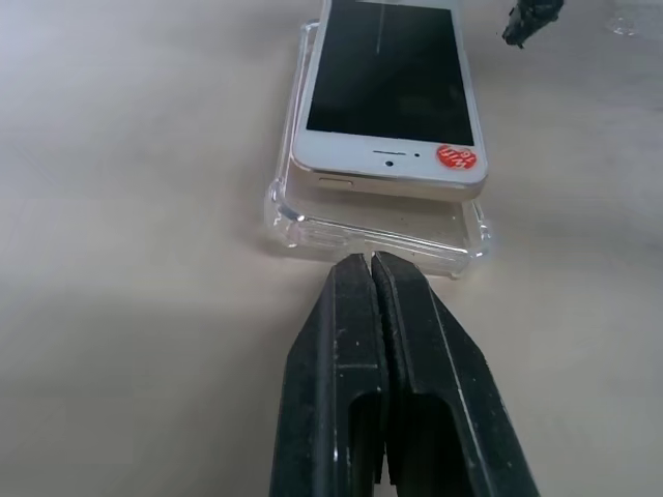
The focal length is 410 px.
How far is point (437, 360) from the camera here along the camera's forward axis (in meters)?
0.06

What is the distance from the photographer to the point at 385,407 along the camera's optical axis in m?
0.06

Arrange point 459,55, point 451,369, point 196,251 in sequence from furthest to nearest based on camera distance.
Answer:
point 459,55
point 196,251
point 451,369

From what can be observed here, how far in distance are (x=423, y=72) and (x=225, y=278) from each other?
9.7cm

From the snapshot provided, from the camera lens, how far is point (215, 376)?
0.281 ft

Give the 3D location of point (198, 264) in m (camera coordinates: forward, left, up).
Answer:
(0.106, 0.034, -0.004)

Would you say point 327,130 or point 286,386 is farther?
point 327,130

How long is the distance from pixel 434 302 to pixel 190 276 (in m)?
0.06

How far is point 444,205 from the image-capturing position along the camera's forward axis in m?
0.12

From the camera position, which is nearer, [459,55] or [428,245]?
[428,245]

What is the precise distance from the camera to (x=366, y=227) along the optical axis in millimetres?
115

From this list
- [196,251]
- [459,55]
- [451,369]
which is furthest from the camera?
[459,55]

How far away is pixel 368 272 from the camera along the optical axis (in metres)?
0.08

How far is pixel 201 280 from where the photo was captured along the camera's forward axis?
0.10 metres

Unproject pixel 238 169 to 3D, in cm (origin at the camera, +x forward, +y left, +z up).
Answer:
(12.7, 2.9, 2.5)

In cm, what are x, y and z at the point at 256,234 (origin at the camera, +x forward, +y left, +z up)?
(11.2, 2.0, 0.4)

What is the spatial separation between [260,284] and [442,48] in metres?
0.11

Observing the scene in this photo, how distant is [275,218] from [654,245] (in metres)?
0.11

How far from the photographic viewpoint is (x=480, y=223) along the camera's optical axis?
12.1 cm

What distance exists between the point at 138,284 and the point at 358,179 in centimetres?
6.3

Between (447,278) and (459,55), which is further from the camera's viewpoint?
(459,55)

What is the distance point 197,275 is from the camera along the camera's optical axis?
0.341 feet

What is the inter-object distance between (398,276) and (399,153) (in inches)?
1.94
